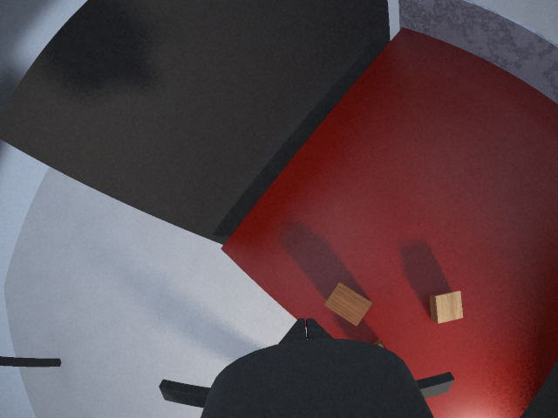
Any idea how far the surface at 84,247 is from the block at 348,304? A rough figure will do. 237 cm or so.
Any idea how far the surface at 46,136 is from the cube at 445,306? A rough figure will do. 65 cm or so.
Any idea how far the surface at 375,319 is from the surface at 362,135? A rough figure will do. 40 cm or so.
